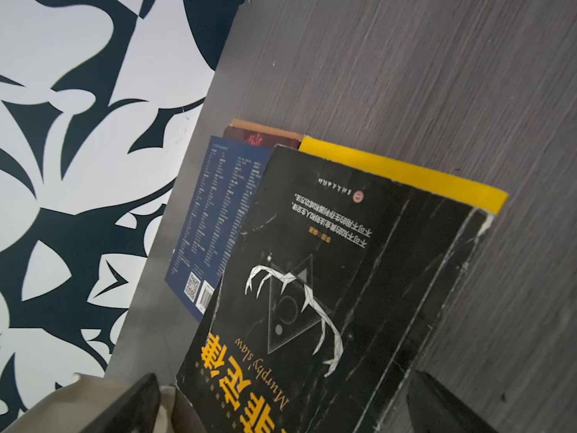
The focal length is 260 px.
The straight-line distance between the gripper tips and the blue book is 8.5 inches.
